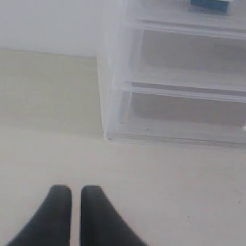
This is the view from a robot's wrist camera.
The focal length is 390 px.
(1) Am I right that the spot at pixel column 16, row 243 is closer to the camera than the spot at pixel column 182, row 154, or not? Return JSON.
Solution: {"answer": true}
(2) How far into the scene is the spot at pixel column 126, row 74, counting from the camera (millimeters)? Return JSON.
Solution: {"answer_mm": 436}
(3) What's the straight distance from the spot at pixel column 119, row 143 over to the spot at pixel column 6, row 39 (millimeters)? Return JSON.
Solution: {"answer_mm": 317}
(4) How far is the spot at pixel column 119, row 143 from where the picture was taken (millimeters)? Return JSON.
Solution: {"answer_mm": 470}
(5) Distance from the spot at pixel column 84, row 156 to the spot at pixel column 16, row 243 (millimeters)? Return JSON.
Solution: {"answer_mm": 361}
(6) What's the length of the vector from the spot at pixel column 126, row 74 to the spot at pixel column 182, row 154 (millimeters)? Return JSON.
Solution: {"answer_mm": 119}
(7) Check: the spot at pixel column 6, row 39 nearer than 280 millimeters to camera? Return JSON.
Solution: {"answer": false}
